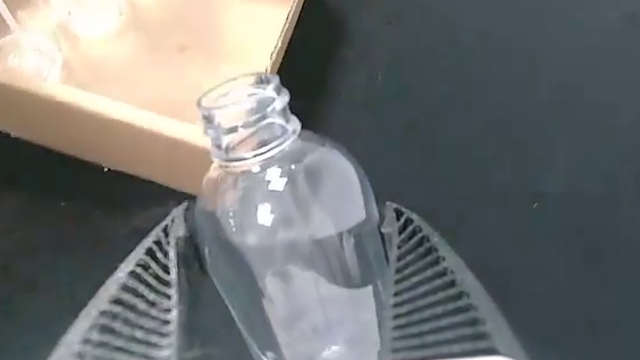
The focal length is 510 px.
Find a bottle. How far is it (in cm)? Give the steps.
Location: (289, 234)
Edge pixels: (207, 268), (380, 238)
Span in pixels = √((380 − 207)² + (268 − 238)²) = 176 px
True span ≈ 4.1 cm
Distance from the camera = focal length × true span ÷ span in pixels = 510 × 4.1 ÷ 176 = 11.9 cm
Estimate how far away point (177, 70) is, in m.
0.261
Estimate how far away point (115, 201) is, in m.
0.225
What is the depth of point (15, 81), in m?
0.191
